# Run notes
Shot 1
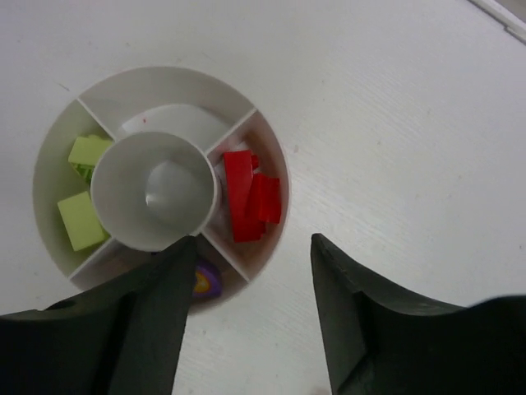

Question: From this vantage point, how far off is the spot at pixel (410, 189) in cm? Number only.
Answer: 30.2

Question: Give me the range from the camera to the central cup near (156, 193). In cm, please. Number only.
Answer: 25.2

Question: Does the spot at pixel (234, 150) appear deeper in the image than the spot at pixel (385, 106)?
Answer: No

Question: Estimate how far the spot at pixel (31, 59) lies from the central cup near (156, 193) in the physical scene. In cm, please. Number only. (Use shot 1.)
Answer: 15.7

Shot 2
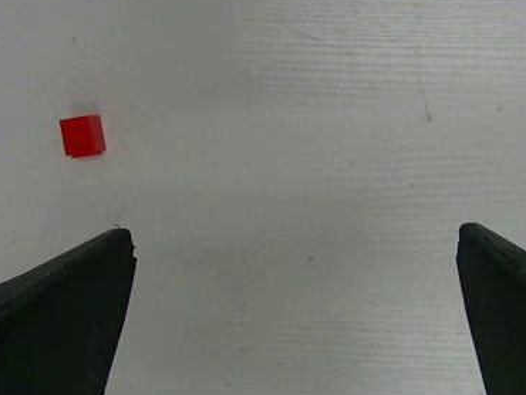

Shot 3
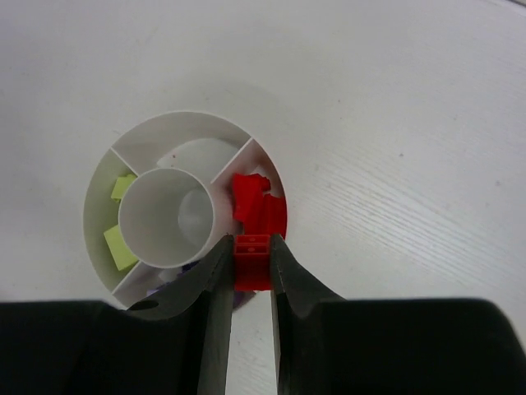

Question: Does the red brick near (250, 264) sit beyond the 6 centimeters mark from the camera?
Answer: Yes

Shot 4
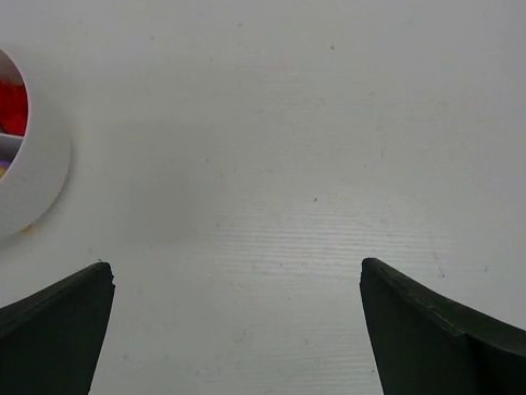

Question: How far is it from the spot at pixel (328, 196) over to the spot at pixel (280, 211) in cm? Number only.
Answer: 4.5

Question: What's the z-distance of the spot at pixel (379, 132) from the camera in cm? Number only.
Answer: 39.8

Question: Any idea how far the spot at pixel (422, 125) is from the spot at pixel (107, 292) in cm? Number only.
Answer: 34.3

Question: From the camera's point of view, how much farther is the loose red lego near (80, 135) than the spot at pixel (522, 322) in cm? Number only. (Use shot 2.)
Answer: 19.8

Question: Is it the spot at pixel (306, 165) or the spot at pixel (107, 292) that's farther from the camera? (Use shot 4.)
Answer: spot at pixel (306, 165)

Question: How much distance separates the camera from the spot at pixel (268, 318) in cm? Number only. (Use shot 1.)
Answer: 28.7

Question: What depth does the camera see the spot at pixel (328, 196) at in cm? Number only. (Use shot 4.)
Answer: 38.0

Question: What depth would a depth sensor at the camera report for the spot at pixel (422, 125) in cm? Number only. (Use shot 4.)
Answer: 40.2

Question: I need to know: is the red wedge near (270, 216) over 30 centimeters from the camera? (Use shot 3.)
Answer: No

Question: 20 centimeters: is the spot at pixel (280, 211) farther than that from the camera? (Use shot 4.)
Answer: Yes

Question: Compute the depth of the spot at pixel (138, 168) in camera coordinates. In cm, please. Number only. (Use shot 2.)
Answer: 31.2

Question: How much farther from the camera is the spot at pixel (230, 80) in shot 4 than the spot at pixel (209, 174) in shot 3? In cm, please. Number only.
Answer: 10.5

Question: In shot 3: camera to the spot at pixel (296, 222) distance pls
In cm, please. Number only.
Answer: 30.5

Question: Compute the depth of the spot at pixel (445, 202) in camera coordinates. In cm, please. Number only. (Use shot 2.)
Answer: 29.6

